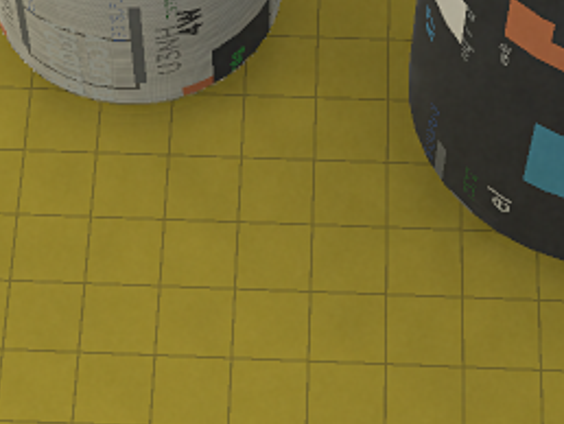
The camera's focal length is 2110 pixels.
How far is the spot at pixel (464, 27) from me, looking through this camera?
Answer: The z-distance from the camera to the spot at pixel (464, 27) is 39.9cm.
In three-dimensional space, how far apart are the spot at pixel (344, 326) and the spot at pixel (464, 27)?
Answer: The spot at pixel (344, 326) and the spot at pixel (464, 27) sit about 7.6cm from each other.
what is distance between the spot at pixel (245, 12) and the spot at pixel (90, 121)
Answer: From the spot at pixel (245, 12) to the spot at pixel (90, 121) it is 4.4cm.
what is distance of the spot at pixel (90, 121) to the camera
Answer: The distance from the camera to the spot at pixel (90, 121) is 46.5cm.
Give the 3D distance separating the spot at pixel (442, 175) and the spot at pixel (184, 49).
Answer: A straight line from the spot at pixel (442, 175) to the spot at pixel (184, 49) would be 6.1cm long.
Along the viewing direction, how far away is the spot at pixel (245, 12)?
Answer: The distance from the camera to the spot at pixel (245, 12) is 45.0cm.
At what distance from the camera does the spot at pixel (250, 307) appear?
Answer: From where the picture was taken, the spot at pixel (250, 307) is about 44.4cm away.
Is it more than 70cm from the camera to the spot at pixel (344, 326)?
Answer: No
